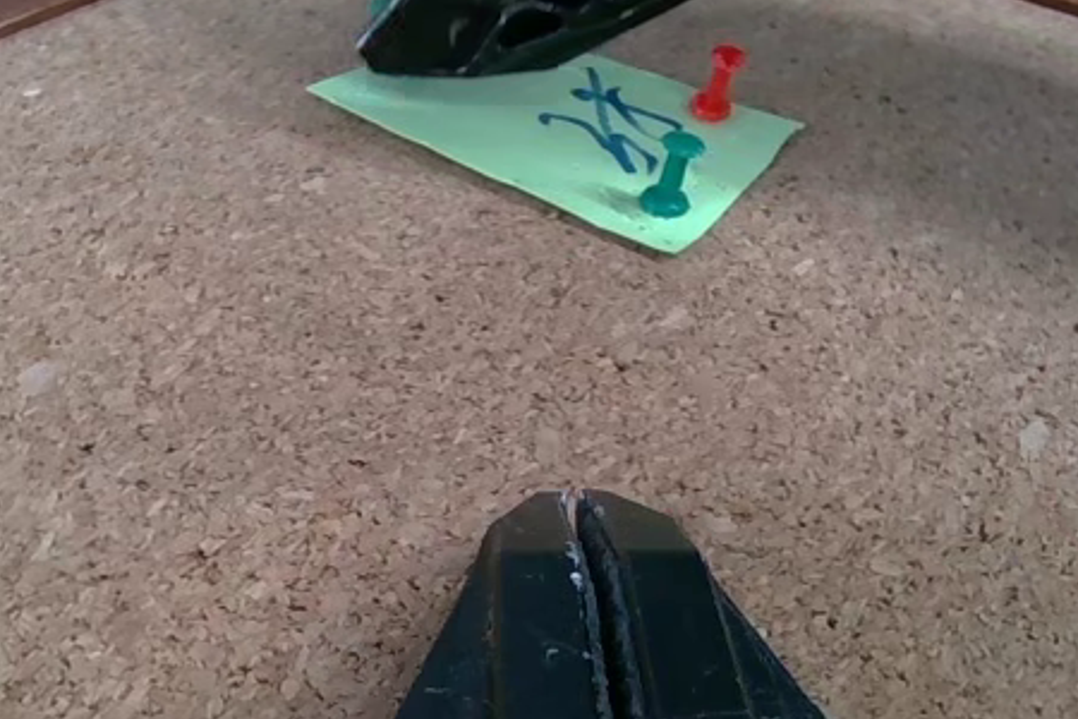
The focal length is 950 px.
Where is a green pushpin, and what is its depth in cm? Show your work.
Position in the image: (669, 173)
Edges: (662, 218), (676, 132)
Size in pixels = sqrt((676 - 662)^2 + (218 - 132)^2) = 87 px
Physical size ≈ 1.3 cm
Distance from the camera = focal length * physical size / size in pixels = 950 * 1.3 / 87 = 14.2 cm
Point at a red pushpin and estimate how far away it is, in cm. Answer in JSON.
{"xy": [715, 82], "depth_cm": 16.4}
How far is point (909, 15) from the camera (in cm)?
20.4
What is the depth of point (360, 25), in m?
0.186
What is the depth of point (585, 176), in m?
0.154
